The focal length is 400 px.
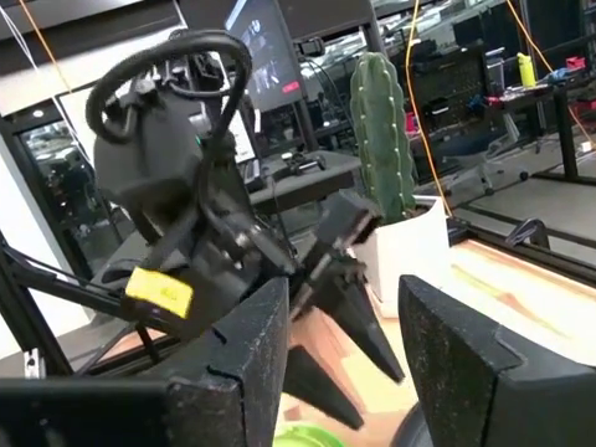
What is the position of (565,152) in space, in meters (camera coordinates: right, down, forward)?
(2.054, -0.549, 2.999)

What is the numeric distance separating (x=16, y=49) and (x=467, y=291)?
372.6 cm

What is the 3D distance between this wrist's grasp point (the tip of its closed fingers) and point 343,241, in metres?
0.144

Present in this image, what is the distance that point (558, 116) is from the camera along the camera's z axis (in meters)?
2.957

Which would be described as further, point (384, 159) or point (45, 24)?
point (45, 24)

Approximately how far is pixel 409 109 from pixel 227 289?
2.399 m

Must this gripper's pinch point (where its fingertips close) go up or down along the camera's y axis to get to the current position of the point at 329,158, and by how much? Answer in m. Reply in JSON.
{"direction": "up", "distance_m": 0.205}

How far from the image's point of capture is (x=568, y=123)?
2.934 meters

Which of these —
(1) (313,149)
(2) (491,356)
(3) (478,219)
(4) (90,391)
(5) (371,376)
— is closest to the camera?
(4) (90,391)

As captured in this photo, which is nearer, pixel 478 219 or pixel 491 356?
pixel 491 356

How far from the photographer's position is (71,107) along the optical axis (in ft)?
10.634

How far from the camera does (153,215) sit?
0.821 feet

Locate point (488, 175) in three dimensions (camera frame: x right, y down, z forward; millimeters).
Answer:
(1732, -435, 3583)

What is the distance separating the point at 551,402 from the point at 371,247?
0.500 meters

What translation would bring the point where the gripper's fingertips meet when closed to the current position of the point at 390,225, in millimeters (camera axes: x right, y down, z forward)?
(107, -16, 409)

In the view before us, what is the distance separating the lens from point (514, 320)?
0.483 meters

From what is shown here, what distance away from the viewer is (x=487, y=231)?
27.60 inches

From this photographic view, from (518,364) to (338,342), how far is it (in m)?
0.519

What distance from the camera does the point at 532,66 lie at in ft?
9.012

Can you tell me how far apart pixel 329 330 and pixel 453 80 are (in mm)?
2154

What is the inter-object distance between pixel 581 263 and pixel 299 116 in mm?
993

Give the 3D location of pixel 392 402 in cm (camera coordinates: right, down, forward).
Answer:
(10.1, 18.9, 41.9)

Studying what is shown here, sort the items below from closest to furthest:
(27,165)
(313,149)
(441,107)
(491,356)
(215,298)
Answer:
(491,356) → (215,298) → (313,149) → (441,107) → (27,165)

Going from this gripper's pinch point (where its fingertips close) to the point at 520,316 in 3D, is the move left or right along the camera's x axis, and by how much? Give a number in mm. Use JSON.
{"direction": "right", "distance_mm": 263}

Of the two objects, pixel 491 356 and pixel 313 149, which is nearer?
pixel 491 356

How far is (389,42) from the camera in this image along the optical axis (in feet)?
11.464

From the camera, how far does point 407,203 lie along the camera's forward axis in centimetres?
54.6
